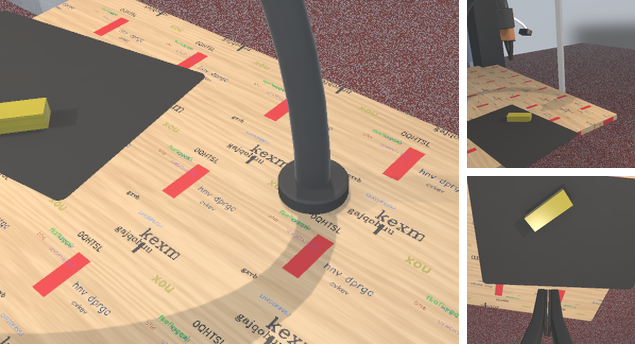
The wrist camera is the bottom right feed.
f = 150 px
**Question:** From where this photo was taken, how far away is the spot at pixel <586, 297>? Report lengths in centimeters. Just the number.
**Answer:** 54.4

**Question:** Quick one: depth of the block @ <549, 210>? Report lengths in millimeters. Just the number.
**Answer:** 355

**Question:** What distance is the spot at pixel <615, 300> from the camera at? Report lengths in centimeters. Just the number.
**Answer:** 144.2

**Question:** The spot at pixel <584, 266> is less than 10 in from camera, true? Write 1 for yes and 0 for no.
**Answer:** 0

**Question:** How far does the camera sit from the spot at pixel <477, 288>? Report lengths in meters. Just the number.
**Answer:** 0.504

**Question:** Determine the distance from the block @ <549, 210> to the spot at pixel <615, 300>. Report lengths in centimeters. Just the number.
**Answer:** 133.5

